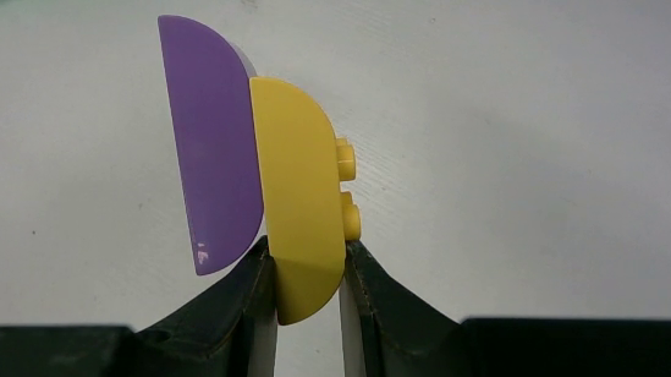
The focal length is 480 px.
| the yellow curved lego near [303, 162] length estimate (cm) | 5 |
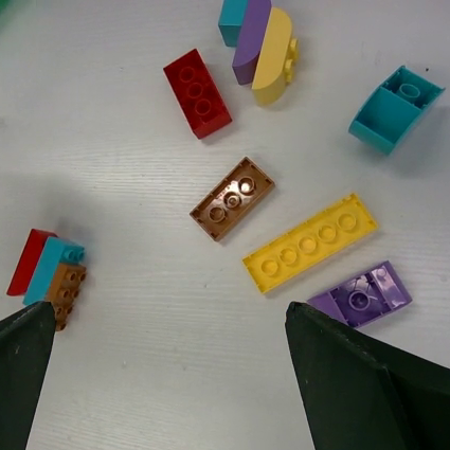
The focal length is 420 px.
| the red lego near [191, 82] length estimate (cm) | 7 |
